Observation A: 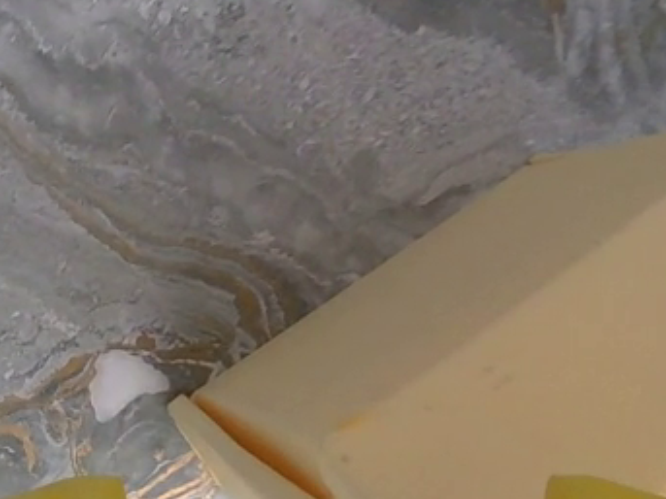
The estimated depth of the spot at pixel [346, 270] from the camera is 0.242 meters.
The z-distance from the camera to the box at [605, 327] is 0.144 meters.
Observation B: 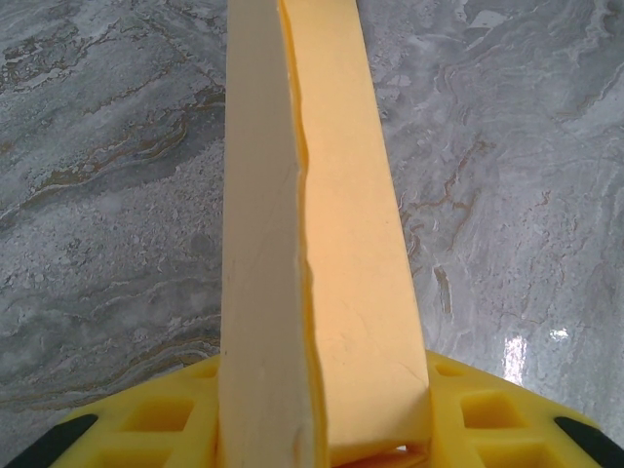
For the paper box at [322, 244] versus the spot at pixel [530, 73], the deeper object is the spot at pixel [530, 73].
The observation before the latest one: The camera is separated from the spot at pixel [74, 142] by 0.202 meters.
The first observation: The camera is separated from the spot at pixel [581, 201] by 0.192 meters.
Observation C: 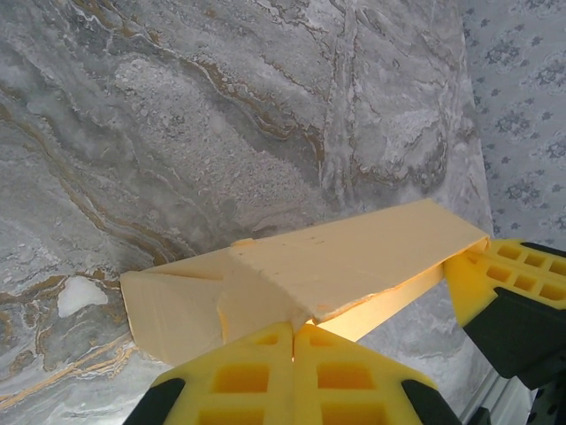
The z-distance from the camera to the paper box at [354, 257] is 0.119 meters.
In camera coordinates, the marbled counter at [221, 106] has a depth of 0.230 meters.
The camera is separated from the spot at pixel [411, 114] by 0.404 meters.
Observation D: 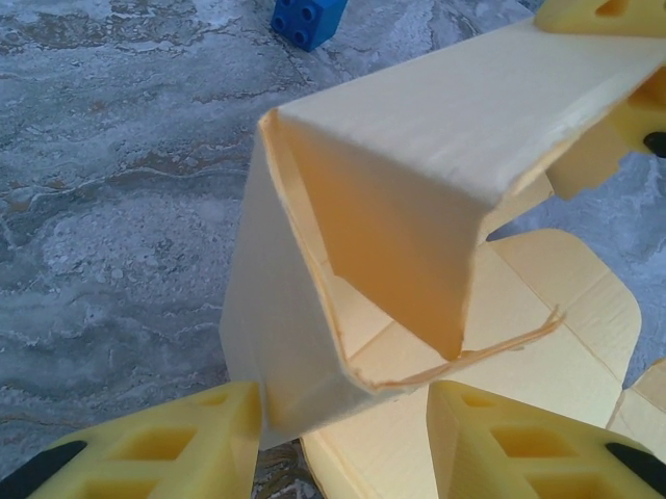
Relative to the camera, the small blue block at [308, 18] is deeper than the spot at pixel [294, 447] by 0.106 meters.
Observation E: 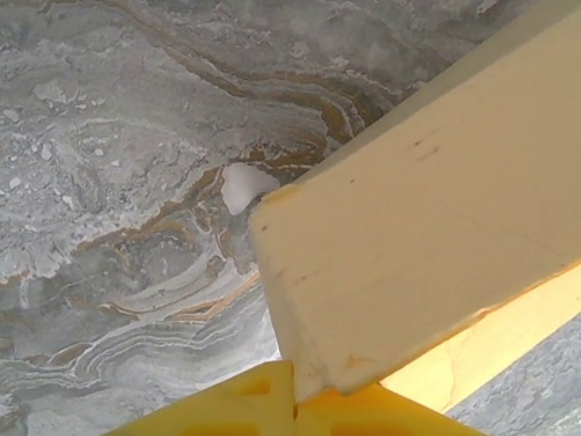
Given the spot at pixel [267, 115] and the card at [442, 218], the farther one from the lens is the spot at pixel [267, 115].
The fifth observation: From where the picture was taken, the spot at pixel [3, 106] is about 0.181 meters away.
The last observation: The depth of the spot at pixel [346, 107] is 0.198 meters.
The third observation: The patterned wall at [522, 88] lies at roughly 0.542 meters from the camera.
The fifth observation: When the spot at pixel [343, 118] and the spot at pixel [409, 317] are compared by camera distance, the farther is the spot at pixel [343, 118].
